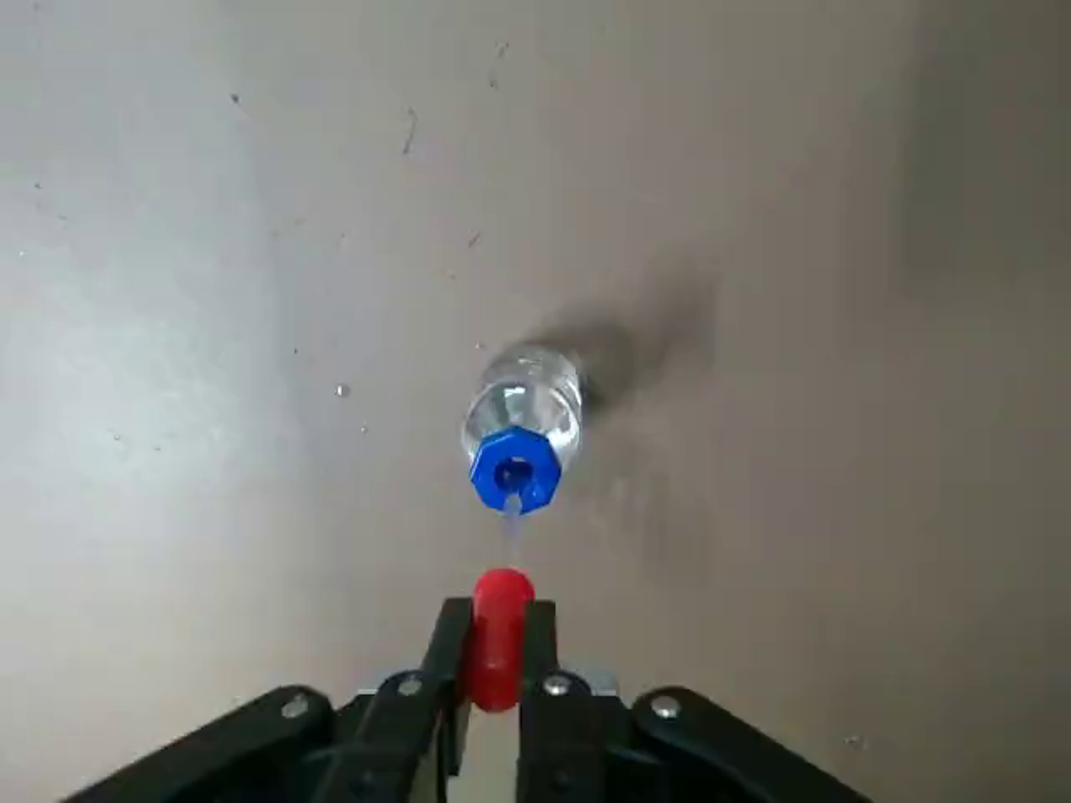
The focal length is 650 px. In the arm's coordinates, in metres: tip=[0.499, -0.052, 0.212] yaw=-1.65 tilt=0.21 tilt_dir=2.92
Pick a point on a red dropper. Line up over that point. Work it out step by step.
Red dropper: pixel (497, 636)
Spot straight below the gripper: (502, 631)
Error right in the picture: about 0.000 m
Error up in the picture: about 0.009 m
Picture right, in the arm's axes = (cos(yaw), sin(yaw)) = (cos(-1.65), sin(-1.65)) = (-0.079, -0.997)
Picture up, in the arm's axes = (-sin(yaw), cos(yaw)) = (0.997, -0.079)
Move = error right * picture right + error up * picture up = 0.000 * (-0.079, -0.997) + 0.009 * (0.997, -0.079) = (0.009, -0.001) m
New position = tip + move = (0.499, -0.052) + (0.009, -0.001) = (0.508, -0.053) m
Distance to move = sqrt(0.009^2 + (-0.001)^2) = 0.009 m
Lined up before the move (within 0.02 m)? 0.009 < 0.02, so yes
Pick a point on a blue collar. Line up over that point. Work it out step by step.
Blue collar: pixel (512, 472)
Spot straight below the gripper: (502, 631)
Error right in the picture: about -0.005 m
Error up in the picture: about -0.009 m, ignoring height (the point only appears above the landing spot because of the viewpoint)
Picture right, in the arm's axes = (cos(yaw), sin(yaw)) = (cos(-1.65), sin(-1.65)) = (-0.079, -0.997)
Picture up, in the arm's axes = (-sin(yaw), cos(yaw)) = (0.997, -0.079)
Move = error right * picture right + error up * picture up = -0.005 * (-0.079, -0.997) + (-0.009) * (0.997, -0.079) = (-0.009, 0.006) m
New position = tip + move = (0.499, -0.052) + (-0.009, 0.006) = (0.490, -0.046) m
Distance to move = sqrt((-0.009)^2 + 0.006^2) = 0.011 m
Lined up before the move (within 0.02 m)? 0.011 < 0.02, so yes
